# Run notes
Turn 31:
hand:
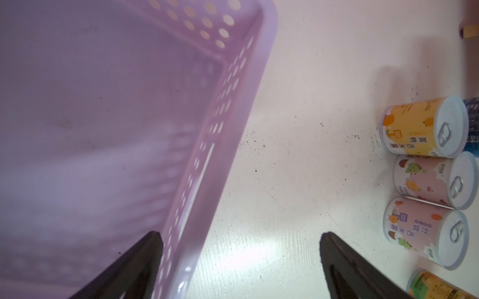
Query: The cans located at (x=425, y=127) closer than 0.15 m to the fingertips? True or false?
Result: False
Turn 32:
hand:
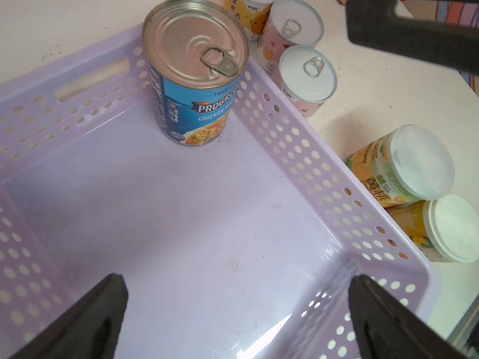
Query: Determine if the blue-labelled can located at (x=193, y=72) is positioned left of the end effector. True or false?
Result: True
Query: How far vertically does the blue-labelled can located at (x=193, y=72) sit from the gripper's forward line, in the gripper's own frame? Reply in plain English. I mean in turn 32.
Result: Just 0.059 m up.
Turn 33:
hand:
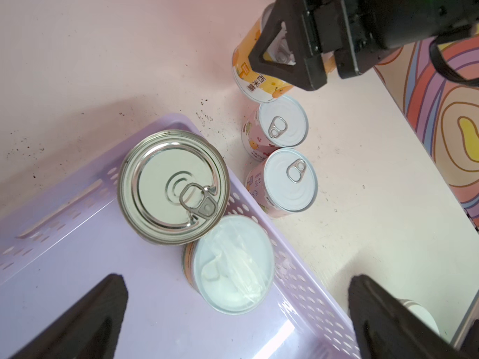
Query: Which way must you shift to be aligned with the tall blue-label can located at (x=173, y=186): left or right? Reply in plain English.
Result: The tall blue-label can located at (x=173, y=186)? left.
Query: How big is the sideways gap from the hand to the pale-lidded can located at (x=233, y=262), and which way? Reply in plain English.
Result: Roughly 0.003 m left for the pale-lidded can located at (x=233, y=262).
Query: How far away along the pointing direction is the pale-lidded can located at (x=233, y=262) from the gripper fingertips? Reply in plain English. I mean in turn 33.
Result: Estimated 0.079 m.
